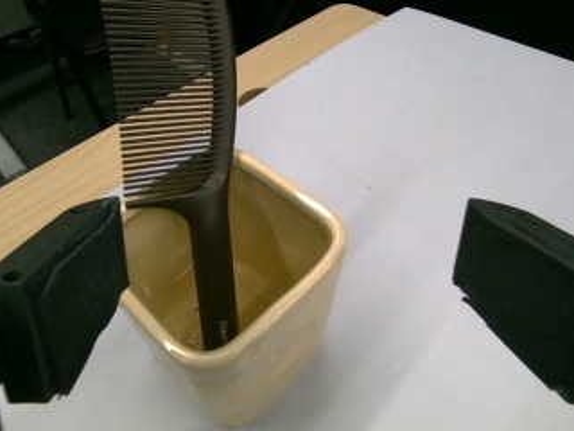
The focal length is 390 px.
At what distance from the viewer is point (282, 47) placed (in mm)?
475

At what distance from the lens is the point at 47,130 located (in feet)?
4.398

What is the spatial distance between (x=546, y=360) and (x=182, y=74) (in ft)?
0.438

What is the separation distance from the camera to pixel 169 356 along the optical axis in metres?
0.123

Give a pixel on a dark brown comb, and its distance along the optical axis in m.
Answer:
(180, 117), 0.147 m

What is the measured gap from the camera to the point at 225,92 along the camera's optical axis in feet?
0.482

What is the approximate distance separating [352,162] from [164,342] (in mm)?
240

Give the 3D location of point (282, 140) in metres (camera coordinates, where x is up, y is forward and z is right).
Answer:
(0.065, 0.341, -0.005)

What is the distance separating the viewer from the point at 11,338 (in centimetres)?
6.2

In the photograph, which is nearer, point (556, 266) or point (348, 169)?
point (556, 266)

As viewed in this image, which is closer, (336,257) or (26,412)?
(336,257)

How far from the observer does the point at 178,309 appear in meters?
0.227

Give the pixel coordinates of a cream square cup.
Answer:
(260, 306)

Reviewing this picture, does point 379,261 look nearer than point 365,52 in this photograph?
Yes

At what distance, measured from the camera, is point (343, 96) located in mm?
382

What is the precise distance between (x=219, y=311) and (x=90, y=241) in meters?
0.104

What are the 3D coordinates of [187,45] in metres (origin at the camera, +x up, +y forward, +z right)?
(0.060, 0.136, -0.035)

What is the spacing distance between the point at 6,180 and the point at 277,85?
1.195 m

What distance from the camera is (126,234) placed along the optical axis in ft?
0.536
